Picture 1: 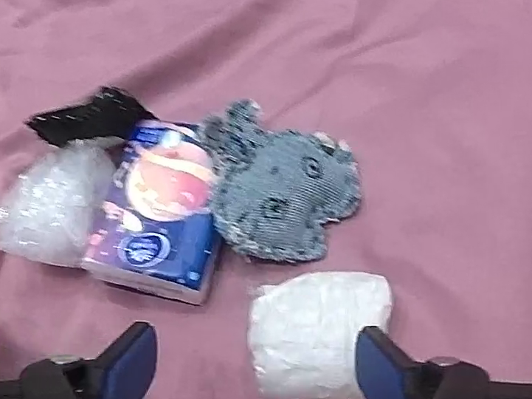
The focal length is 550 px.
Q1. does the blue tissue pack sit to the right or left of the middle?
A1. left

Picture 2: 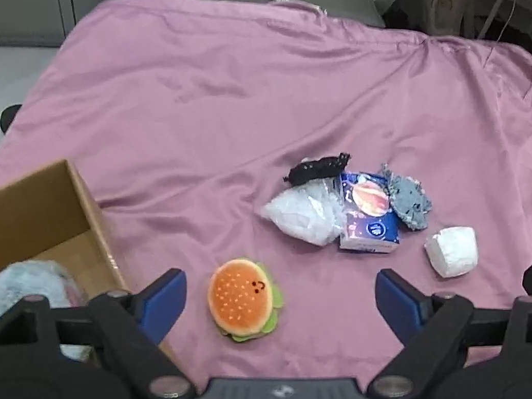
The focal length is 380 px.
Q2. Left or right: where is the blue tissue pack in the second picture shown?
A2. right

